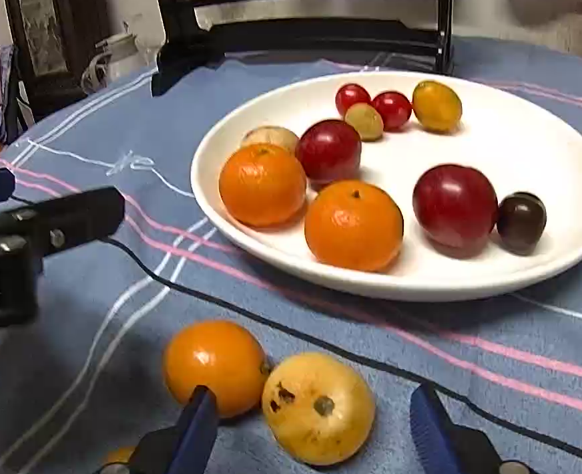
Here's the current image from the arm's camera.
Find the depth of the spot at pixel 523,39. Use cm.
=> 83.2 cm
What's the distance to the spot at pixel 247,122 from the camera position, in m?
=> 0.296 m
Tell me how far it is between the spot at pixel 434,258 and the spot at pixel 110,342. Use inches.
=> 6.4 in
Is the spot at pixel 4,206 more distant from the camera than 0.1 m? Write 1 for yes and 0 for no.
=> 1
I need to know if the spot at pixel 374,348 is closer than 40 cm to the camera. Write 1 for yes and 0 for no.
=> 1
